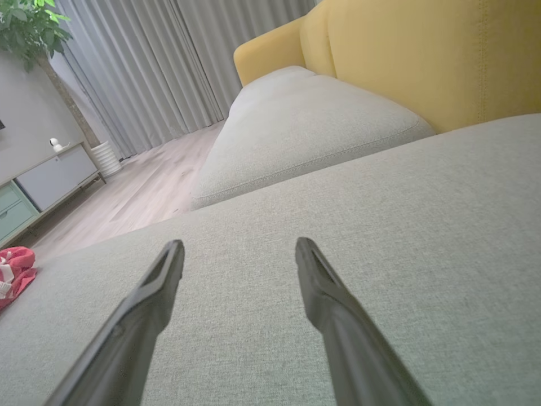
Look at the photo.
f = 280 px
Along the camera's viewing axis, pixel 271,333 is 20.1 cm out.
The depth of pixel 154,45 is 335.0 cm.
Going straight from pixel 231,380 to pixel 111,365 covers 15.2 cm.
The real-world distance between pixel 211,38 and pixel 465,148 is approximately 366.2 cm.
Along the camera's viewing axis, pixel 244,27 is 333.9 cm out.
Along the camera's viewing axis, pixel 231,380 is 18.0 cm out.
